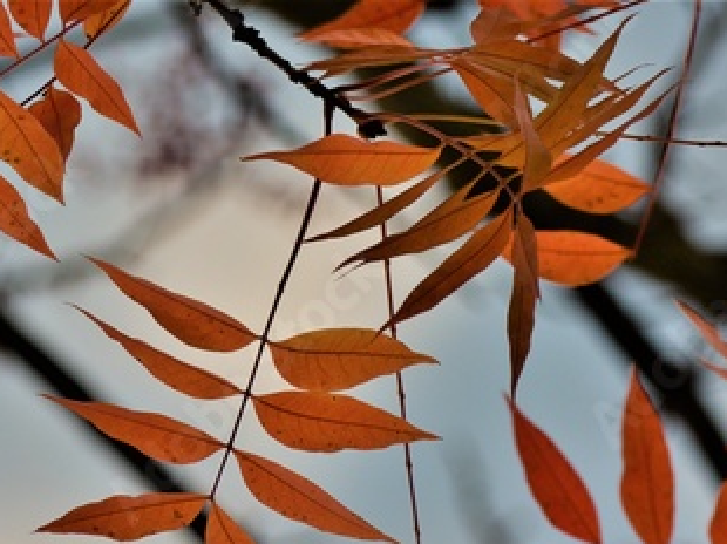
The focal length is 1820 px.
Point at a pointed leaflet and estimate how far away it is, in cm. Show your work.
Position in the image: (357, 160)
Endpoints: (245, 158), (435, 160)
Span in pixels = sqrt((435 - 245)^2 + (160 - 158)^2) = 190 px
True span: about 5.7 cm
Distance = focal length * true span / span in pixels = 1820 * 5.7 / 190 = 54.6 cm
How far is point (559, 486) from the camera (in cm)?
68.2
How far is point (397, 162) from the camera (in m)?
0.550
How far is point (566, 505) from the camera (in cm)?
68.4
